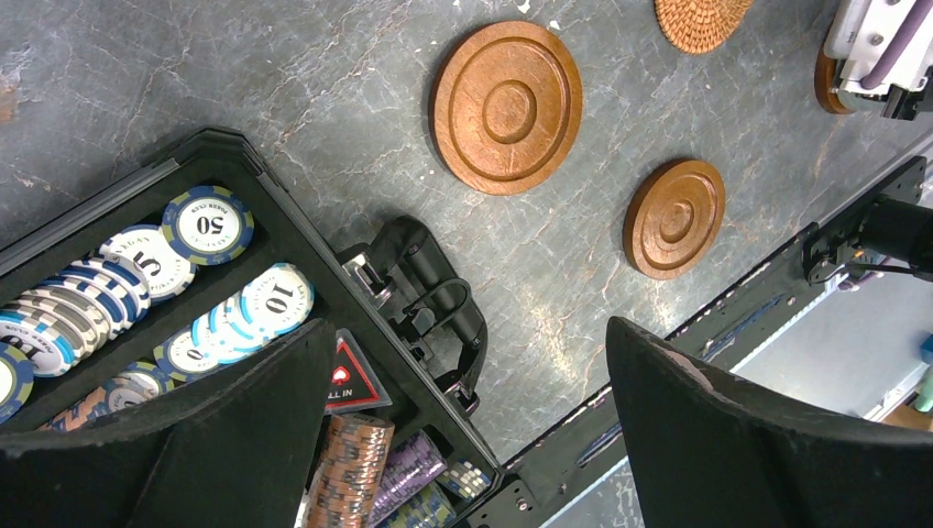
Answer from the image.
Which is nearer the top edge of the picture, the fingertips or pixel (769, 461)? The fingertips
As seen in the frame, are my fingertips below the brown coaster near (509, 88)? Yes
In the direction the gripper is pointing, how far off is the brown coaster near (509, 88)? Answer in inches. 8.0 in
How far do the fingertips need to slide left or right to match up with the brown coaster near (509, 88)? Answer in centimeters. Right by 2.7 cm
